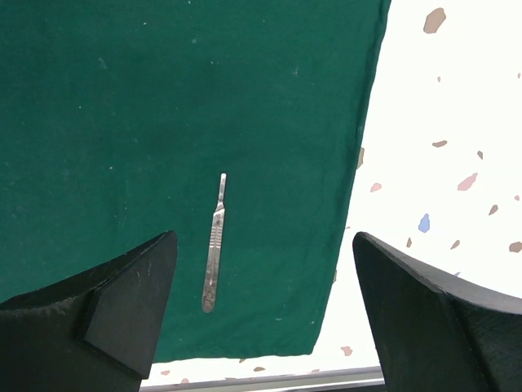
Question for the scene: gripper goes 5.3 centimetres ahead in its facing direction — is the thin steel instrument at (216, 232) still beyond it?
yes

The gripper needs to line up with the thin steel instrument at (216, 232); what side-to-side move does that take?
left by 4.1 centimetres

